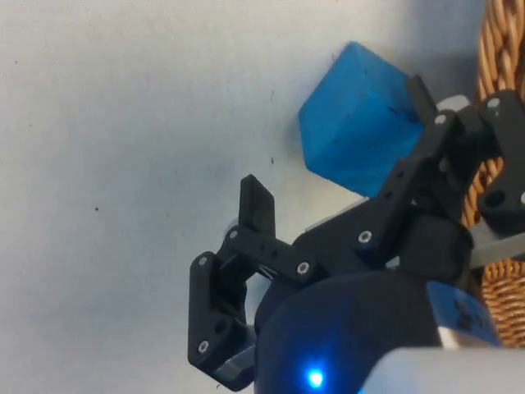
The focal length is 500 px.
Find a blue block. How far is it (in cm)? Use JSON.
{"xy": [359, 123], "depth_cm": 22.3}
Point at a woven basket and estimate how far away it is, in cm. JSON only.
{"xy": [502, 59], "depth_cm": 20.1}
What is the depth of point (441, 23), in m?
0.252
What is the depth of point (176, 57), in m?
0.254
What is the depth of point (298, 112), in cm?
27.9
